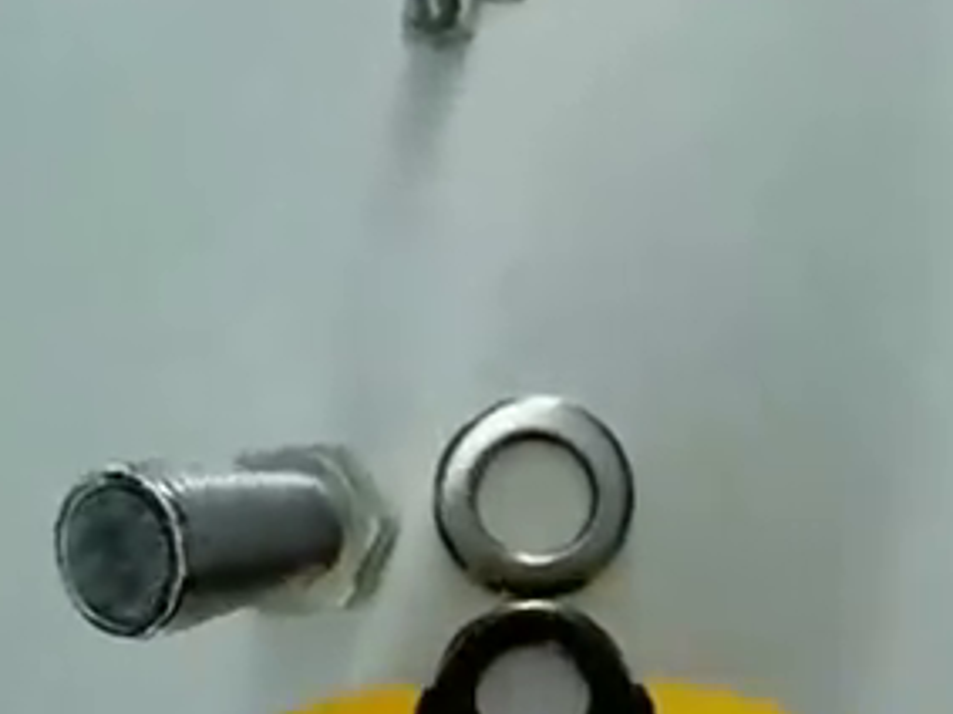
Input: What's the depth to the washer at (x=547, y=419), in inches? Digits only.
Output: 5.3
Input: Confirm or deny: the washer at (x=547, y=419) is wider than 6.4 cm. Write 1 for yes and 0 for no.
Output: 0
